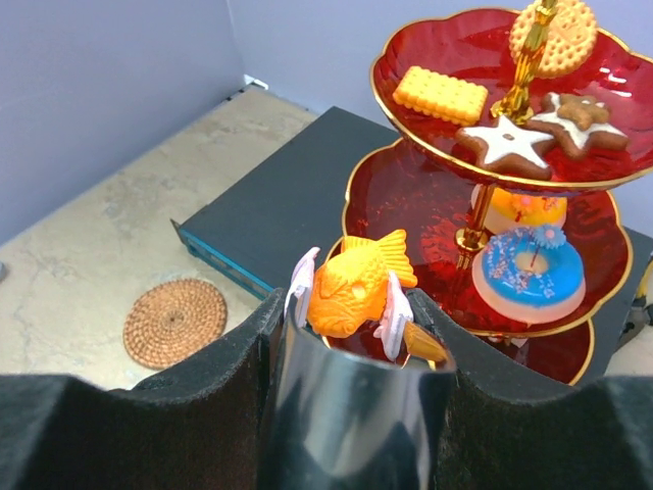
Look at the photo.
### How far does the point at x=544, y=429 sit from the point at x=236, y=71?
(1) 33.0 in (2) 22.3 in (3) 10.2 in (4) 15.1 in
1

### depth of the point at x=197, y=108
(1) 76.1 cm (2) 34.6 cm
1

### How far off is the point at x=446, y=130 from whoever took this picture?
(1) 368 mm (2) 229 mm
2

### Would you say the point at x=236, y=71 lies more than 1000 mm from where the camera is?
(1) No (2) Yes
1

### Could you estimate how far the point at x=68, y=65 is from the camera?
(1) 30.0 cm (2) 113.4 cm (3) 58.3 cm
3

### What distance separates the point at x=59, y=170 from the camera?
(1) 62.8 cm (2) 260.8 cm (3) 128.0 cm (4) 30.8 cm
1

